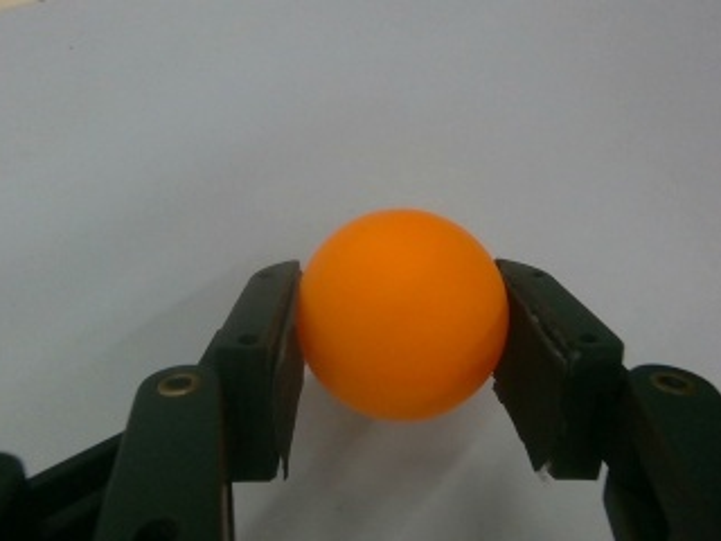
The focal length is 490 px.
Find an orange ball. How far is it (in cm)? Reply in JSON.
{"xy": [404, 300], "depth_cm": 7.8}
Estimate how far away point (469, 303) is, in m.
0.080
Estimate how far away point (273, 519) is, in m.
0.109
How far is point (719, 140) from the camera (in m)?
0.195
